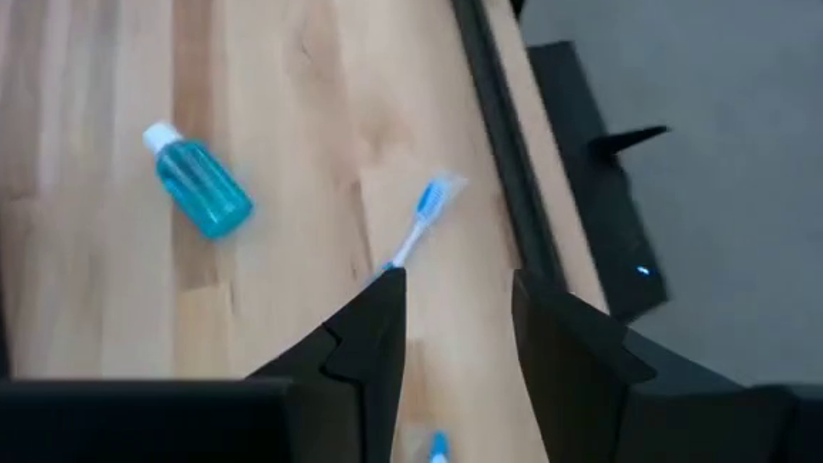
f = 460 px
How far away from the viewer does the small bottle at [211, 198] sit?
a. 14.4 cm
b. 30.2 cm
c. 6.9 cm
b

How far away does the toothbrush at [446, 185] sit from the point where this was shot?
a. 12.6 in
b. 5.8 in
a

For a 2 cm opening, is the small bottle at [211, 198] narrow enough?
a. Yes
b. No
b

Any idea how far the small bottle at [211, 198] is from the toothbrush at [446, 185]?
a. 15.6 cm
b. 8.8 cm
a

